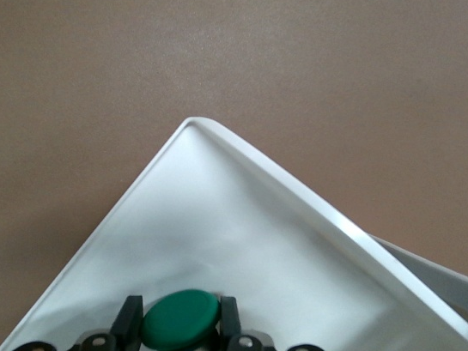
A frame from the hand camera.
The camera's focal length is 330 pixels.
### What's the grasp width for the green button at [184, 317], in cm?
4

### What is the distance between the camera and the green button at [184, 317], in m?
0.14

